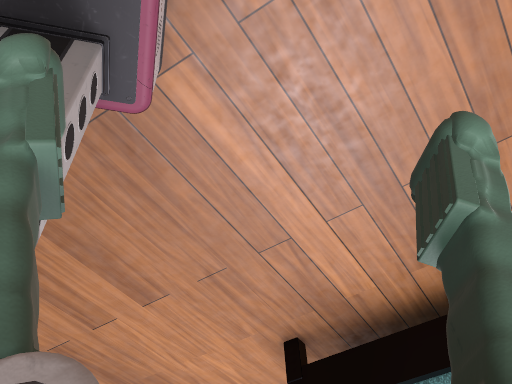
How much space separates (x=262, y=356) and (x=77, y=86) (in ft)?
5.29

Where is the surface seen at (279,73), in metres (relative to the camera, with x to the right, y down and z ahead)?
(0.059, -0.296, 1.181)

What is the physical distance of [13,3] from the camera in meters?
0.81

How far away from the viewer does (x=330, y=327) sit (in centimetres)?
192.3

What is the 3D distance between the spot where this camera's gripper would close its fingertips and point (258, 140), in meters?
1.18

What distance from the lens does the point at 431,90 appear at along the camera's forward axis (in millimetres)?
1228

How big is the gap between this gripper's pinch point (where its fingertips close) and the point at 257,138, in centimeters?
117.9

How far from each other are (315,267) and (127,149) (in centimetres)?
77.4

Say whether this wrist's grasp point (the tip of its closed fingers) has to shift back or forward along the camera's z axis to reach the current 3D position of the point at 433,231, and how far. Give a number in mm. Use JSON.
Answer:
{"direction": "back", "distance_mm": 20}

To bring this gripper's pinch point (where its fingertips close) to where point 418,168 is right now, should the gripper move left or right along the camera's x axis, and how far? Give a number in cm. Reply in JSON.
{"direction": "right", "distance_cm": 4.8}

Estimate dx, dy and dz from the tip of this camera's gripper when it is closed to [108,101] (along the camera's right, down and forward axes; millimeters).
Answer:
(-294, -160, 810)

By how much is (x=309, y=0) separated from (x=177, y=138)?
19.55 inches

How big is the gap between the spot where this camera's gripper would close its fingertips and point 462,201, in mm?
59

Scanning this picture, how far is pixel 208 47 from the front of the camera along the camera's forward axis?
1.13 metres

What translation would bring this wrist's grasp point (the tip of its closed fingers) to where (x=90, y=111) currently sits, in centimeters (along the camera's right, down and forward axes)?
(-28.9, -12.0, 69.4)

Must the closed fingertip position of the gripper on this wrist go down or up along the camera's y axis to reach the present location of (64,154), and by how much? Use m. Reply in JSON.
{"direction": "up", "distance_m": 0.033}

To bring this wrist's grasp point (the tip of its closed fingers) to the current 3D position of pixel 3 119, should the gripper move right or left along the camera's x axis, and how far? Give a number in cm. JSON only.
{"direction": "left", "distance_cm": 5.0}

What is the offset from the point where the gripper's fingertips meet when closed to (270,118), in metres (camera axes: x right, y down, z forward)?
(0.039, -0.176, 1.131)

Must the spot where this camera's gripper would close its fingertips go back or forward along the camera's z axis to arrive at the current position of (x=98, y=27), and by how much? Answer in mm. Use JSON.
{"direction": "forward", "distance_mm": 712}

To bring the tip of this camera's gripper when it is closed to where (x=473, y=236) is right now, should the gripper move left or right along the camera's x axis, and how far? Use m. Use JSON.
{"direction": "right", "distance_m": 0.048}
